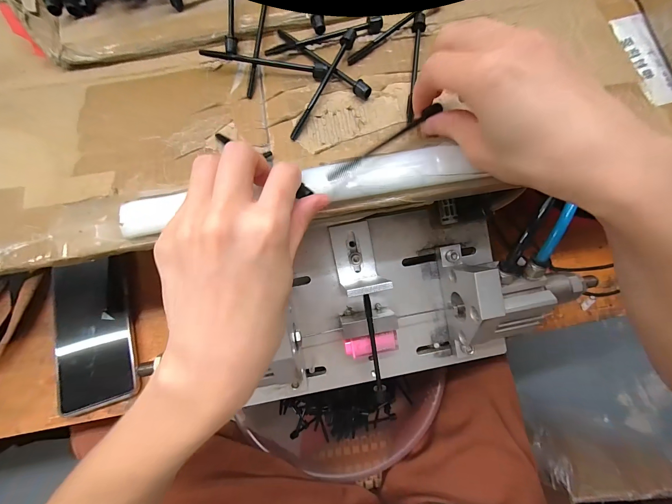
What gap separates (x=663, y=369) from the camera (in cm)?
20.8

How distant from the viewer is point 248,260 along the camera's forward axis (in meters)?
0.128

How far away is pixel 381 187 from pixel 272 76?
5.34 inches

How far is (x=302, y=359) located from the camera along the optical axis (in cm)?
28.1

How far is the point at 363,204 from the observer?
20.4cm

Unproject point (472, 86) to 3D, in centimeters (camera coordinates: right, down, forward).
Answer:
(6.8, -8.2, 14.5)

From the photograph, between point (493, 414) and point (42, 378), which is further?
point (493, 414)

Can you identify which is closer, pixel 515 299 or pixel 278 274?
pixel 278 274

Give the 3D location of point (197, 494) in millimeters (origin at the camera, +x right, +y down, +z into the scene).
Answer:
(-164, 287, 346)

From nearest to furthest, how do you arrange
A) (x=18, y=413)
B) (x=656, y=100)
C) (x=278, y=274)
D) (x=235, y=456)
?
(x=278, y=274)
(x=656, y=100)
(x=18, y=413)
(x=235, y=456)

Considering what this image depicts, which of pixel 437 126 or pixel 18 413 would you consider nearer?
pixel 437 126

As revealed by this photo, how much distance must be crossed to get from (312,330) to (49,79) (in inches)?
12.11

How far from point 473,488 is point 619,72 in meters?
0.468

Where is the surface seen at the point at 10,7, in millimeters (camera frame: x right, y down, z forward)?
(-255, -192, 229)

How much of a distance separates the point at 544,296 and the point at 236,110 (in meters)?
0.287

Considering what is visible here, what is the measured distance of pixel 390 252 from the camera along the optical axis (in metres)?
0.289

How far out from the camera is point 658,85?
0.226 meters

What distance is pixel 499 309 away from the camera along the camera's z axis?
0.226m

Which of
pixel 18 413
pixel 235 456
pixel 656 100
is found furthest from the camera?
pixel 235 456

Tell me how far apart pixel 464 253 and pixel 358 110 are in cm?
17.4

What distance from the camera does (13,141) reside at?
221 millimetres

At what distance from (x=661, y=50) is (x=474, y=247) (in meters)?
0.204

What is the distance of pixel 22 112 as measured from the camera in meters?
0.223
